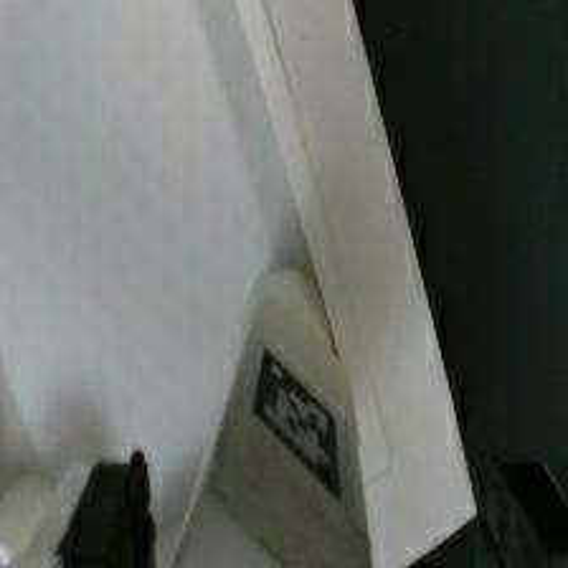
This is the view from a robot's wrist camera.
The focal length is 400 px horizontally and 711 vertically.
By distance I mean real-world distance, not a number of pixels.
point [447, 264] / point [84, 214] distance ... 0.132 meters.
lens-to-point [333, 221] distance ... 0.116 meters.
more distant: point [117, 457] or point [292, 125] ... Point [117, 457].
distance point [434, 531] to point [333, 221] ... 0.066 meters.
